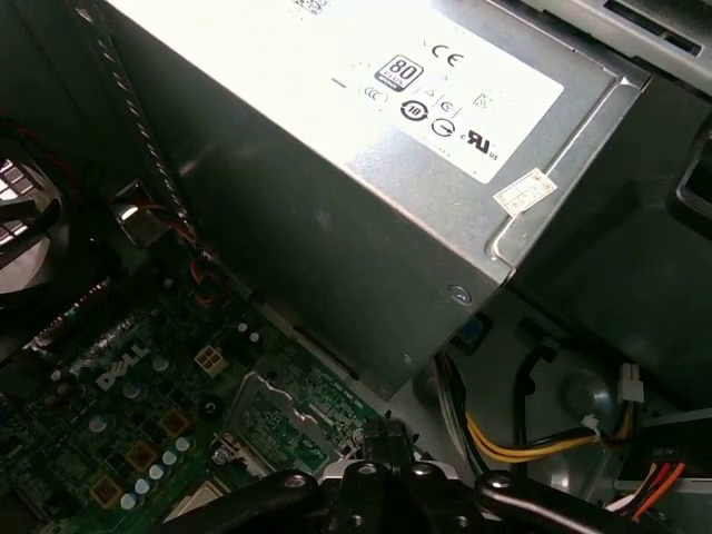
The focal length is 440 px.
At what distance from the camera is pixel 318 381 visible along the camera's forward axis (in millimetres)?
217

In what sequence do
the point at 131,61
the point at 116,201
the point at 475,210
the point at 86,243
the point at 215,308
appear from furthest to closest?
the point at 215,308, the point at 116,201, the point at 86,243, the point at 131,61, the point at 475,210

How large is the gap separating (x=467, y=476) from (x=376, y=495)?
0.130m

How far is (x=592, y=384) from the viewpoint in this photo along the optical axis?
0.239 m

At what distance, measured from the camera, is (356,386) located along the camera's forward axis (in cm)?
22.4

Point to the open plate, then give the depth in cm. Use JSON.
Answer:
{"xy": [278, 429], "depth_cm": 20.6}

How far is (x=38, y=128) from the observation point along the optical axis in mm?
153

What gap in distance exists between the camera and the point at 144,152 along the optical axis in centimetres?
18.7

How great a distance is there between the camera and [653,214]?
6.42 inches

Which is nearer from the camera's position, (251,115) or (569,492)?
(251,115)

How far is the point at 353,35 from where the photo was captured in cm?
11.7

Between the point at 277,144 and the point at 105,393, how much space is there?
0.164 metres

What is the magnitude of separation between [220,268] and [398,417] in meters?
0.123

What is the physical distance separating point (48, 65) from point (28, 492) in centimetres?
17.2

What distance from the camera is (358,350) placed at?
192 millimetres

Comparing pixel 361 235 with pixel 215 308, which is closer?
pixel 361 235

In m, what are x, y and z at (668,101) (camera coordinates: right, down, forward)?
(0.094, -0.052, 0.131)

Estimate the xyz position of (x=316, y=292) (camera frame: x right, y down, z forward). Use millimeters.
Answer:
(-15, 7, 172)
